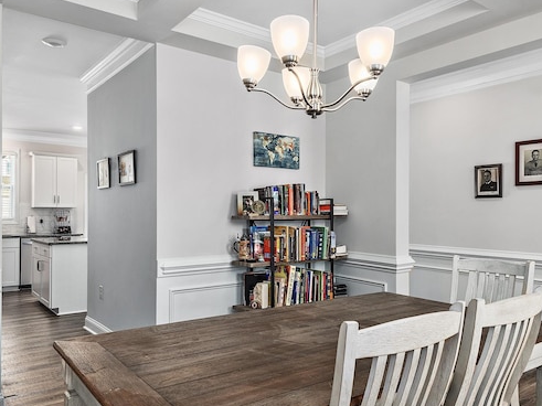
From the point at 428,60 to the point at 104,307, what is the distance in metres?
3.58

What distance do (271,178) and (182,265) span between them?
1115mm

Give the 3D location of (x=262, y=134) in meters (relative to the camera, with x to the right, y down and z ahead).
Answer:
(-0.07, -0.59, 3.88)

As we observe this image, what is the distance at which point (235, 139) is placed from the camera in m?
3.73

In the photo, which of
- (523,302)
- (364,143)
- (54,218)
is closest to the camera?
(523,302)

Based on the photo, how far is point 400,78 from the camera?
12.1ft

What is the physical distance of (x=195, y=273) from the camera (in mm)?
3460

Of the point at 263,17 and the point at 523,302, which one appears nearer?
the point at 523,302

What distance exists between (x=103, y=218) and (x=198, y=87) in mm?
1675

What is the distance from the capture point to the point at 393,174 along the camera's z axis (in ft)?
12.2

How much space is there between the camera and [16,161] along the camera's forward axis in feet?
25.4

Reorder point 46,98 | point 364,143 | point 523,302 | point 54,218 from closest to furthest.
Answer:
1. point 523,302
2. point 364,143
3. point 46,98
4. point 54,218

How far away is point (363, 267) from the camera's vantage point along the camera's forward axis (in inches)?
156

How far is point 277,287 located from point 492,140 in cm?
259

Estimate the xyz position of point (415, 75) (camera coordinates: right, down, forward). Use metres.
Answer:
(1.16, -1.02, 3.60)

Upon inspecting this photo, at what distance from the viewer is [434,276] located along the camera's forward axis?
188 inches

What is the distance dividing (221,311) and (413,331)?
2.74 m

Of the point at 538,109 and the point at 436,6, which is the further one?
the point at 538,109

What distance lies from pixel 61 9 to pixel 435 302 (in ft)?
9.12

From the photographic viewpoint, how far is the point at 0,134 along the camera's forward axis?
2.70 m

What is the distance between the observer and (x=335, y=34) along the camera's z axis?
363cm

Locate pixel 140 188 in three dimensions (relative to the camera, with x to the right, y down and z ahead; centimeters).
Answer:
(-103, -11, 356)

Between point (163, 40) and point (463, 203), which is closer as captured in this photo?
point (163, 40)
